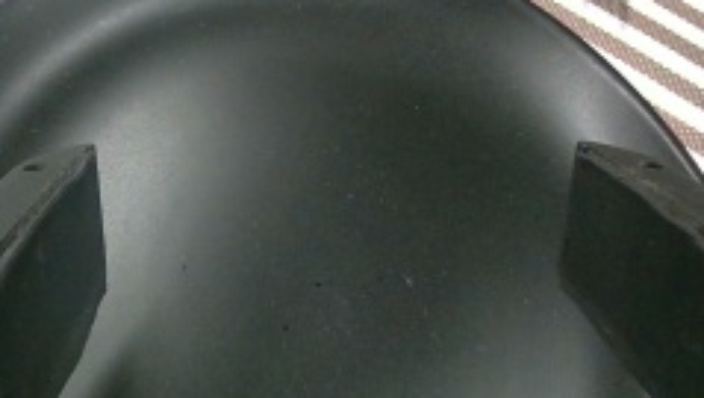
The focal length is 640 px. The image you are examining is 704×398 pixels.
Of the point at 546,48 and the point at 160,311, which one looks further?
the point at 546,48

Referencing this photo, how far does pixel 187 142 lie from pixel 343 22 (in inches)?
2.45

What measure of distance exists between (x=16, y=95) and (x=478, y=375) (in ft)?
0.43

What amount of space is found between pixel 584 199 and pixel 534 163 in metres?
0.09

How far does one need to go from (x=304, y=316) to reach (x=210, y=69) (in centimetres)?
7.2

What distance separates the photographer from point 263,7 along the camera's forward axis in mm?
182

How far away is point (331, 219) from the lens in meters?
0.17

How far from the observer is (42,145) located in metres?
0.15

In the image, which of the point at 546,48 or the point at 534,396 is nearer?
the point at 534,396

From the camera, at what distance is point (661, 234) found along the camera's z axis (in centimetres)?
8.4

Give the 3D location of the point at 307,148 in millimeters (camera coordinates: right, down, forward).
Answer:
(-12, -14, 174)

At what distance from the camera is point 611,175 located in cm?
9.3

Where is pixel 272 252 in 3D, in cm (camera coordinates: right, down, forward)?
(-2.0, 1.3, 15.9)

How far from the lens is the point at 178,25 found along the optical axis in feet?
0.56

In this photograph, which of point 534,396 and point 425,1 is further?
point 425,1

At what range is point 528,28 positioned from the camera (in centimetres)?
19.7

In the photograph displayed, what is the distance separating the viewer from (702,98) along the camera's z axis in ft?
0.86
